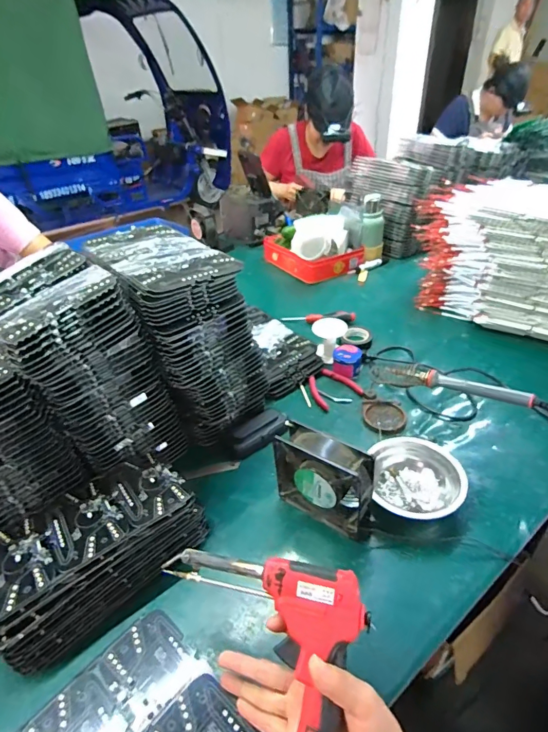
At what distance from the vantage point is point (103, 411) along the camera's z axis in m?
0.53

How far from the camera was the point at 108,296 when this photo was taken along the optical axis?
1.507ft

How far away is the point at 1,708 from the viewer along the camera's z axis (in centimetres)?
39.3

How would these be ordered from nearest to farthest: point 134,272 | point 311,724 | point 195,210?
1. point 311,724
2. point 134,272
3. point 195,210

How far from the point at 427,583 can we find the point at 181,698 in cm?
28.0

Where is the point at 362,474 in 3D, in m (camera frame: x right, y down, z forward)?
(0.104, 0.127, 0.475)

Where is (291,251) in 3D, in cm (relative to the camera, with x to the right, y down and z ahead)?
(4.8, -32.1, 114.1)

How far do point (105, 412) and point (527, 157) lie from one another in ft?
5.96

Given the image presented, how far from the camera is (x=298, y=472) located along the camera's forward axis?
1.651ft

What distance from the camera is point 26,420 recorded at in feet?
1.58

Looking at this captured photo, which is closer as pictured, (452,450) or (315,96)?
(452,450)

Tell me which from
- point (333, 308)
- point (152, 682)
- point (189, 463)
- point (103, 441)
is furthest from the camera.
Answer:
point (333, 308)

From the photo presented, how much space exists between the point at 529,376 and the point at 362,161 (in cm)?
84.9

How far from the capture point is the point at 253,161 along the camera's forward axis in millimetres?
1186

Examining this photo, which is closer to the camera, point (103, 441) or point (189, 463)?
point (103, 441)

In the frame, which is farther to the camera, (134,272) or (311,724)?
(134,272)

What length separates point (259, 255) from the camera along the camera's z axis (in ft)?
4.17

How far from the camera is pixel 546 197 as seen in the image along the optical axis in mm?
851

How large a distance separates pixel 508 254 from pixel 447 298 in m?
0.15

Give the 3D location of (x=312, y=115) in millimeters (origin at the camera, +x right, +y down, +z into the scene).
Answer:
(138, -892, 1451)

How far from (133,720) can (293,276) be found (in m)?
0.98

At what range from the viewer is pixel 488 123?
7.327 ft

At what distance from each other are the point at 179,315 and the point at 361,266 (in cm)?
74.4
